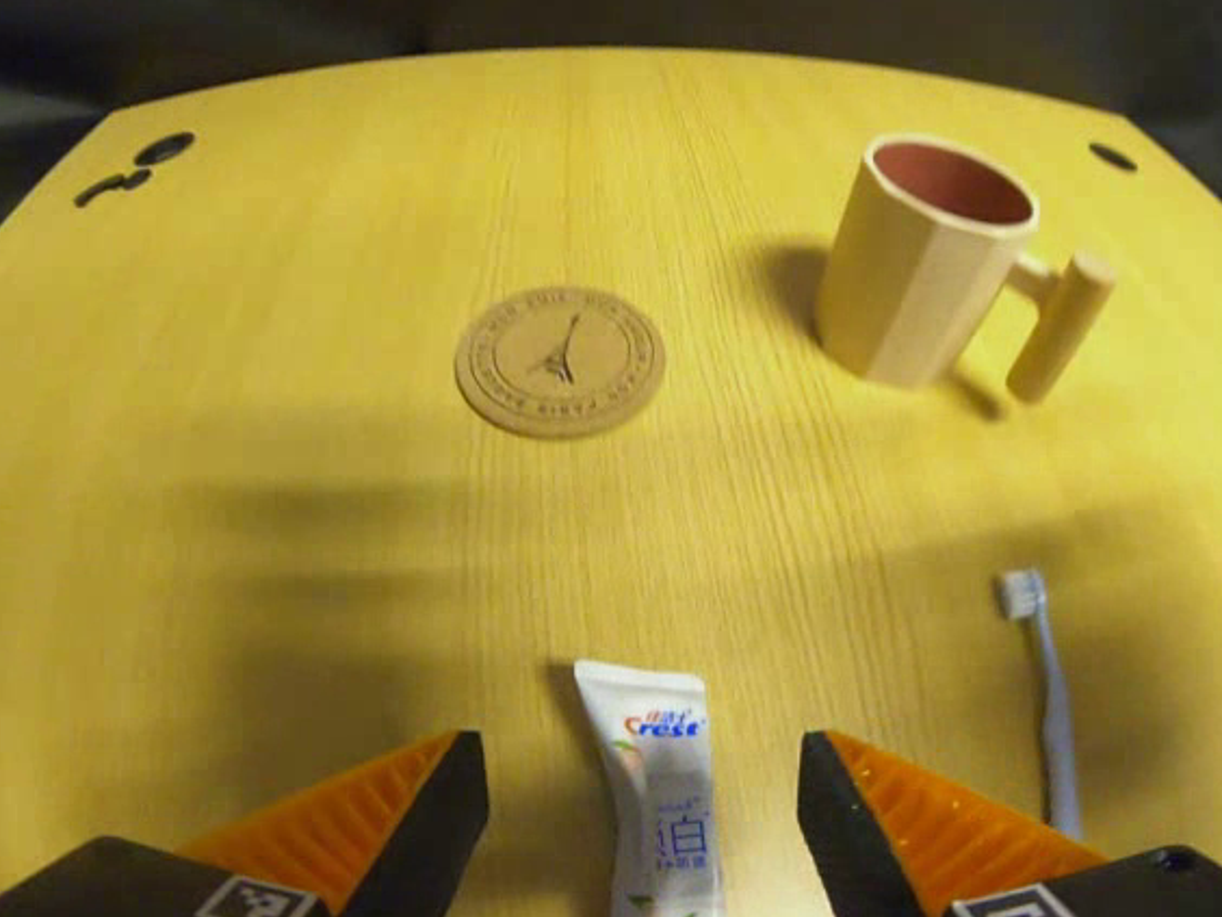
(1) Would sliding the white toothpaste tube a little leftward in the image bring it nearer to the tan cup? Format: JSON
Solution: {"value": "no"}
(2) Does the tan cup come before or after the image centre in a left-to-right scan? Format: JSON
Solution: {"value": "after"}
(3) Reading the picture as a north-up map, is the tan cup further north than the white toothpaste tube? Format: JSON
Solution: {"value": "yes"}
